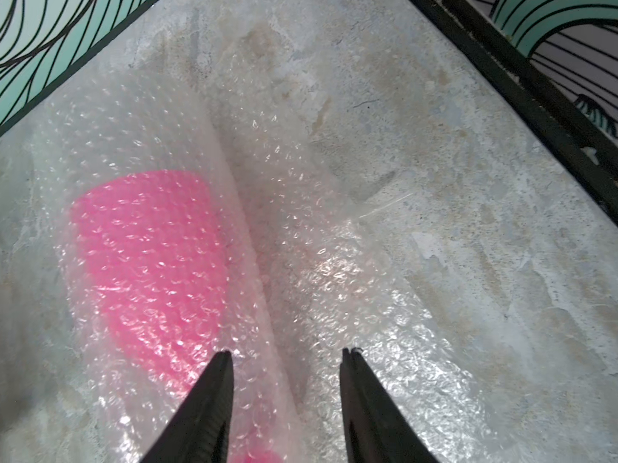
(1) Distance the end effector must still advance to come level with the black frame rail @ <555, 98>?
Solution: 14.2 centimetres
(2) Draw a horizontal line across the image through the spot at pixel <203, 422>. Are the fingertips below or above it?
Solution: above
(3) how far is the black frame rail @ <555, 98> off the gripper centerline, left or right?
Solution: right: 18.6 centimetres
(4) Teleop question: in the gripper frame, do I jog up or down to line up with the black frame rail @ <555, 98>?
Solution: up
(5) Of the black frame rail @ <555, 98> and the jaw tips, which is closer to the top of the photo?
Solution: the black frame rail @ <555, 98>
